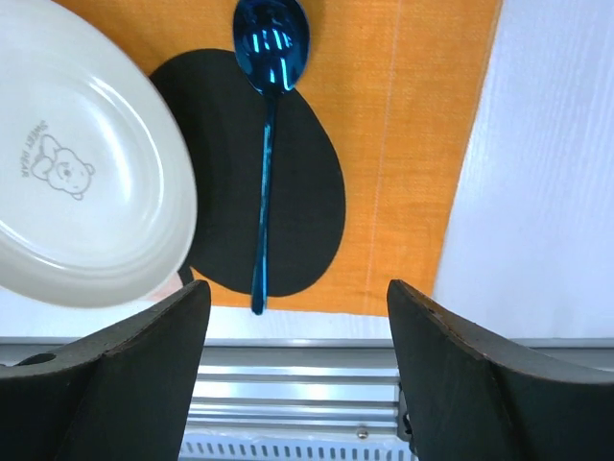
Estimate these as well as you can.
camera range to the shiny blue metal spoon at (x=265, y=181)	23.3 centimeters
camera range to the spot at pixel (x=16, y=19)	19.0 centimeters
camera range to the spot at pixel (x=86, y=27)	18.0 centimeters
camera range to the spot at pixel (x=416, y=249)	24.7 centimeters
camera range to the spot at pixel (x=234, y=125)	22.0 centimeters
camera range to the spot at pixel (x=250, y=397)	33.2 centimeters
